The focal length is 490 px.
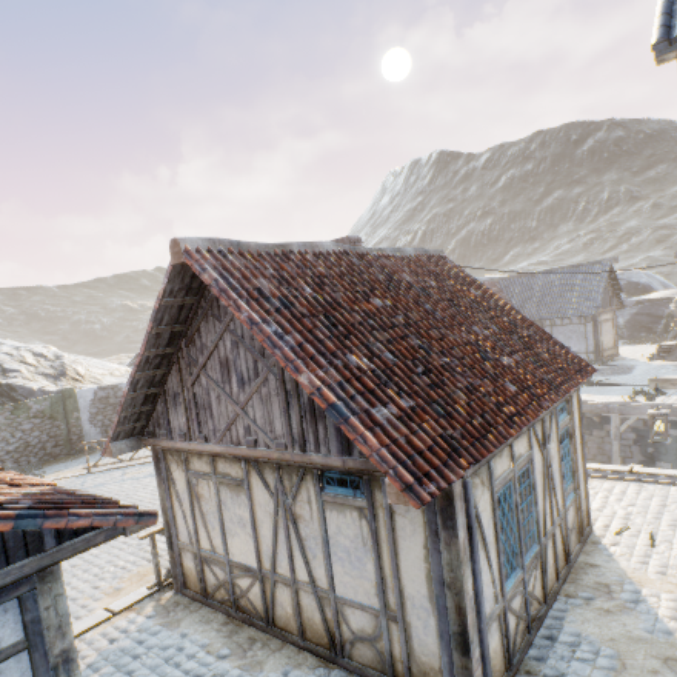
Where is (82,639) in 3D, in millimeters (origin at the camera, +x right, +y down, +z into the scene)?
(-4330, 5080, 7561)

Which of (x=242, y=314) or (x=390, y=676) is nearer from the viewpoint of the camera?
(x=242, y=314)

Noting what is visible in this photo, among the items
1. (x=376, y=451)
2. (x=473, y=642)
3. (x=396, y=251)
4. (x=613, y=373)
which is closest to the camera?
(x=376, y=451)

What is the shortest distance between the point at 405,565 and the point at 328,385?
2435 mm

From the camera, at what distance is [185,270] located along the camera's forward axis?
654cm

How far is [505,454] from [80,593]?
8.53m

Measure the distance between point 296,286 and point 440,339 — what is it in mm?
2532

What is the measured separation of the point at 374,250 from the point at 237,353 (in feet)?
14.0

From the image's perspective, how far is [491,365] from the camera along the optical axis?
26.7 feet

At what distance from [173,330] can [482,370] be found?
15.5 feet

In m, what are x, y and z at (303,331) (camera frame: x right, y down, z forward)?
(-0.44, -0.08, 5.95)

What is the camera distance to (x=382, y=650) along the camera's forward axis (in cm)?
617

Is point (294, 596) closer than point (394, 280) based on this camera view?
Yes

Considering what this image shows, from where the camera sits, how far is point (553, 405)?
26.4ft

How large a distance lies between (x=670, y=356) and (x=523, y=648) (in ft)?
91.9

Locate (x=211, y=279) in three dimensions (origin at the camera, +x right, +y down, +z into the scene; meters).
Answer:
(-1.57, -0.72, 5.93)

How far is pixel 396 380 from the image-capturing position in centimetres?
615

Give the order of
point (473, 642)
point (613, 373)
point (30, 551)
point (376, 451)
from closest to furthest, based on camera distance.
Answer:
1. point (30, 551)
2. point (376, 451)
3. point (473, 642)
4. point (613, 373)

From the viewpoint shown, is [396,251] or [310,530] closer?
[310,530]

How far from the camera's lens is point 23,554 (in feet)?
12.2

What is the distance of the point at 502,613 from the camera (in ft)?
20.3

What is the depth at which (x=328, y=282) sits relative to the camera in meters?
7.54

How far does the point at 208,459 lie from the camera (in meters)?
7.83
